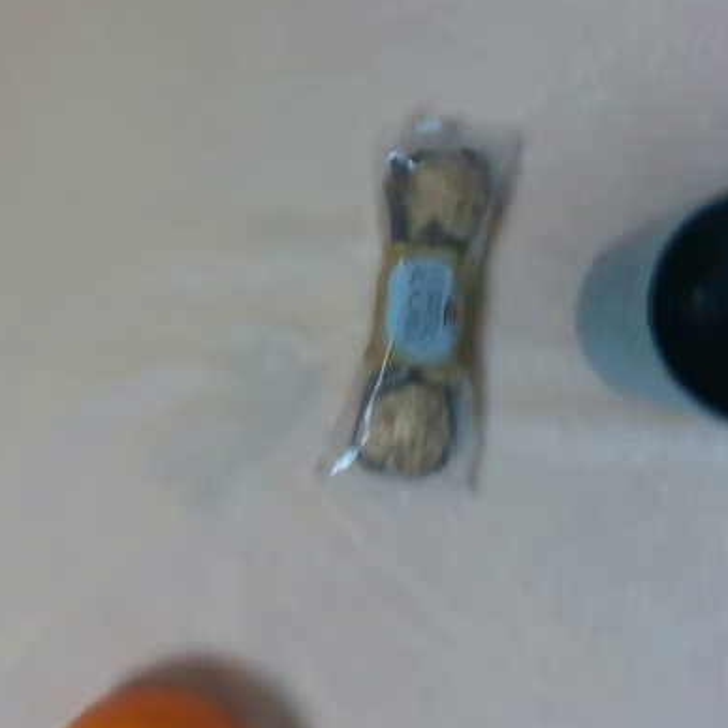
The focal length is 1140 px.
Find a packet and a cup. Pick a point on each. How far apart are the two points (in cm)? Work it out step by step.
Packet: pixel (405, 426), depth ≈ 40.5 cm
Cup: pixel (723, 309), depth ≈ 41.7 cm
Gap in the image plane ≈ 12.3 cm
Depth gap = 41.7 - 40.5 = 1.2 cm
Total distance = √(gap in the image plane² + depth gap²) = √(12.3² + 1.2²) = 12.4 cm
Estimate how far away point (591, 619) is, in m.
0.418
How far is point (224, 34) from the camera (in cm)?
43.3
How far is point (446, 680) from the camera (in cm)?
41.8
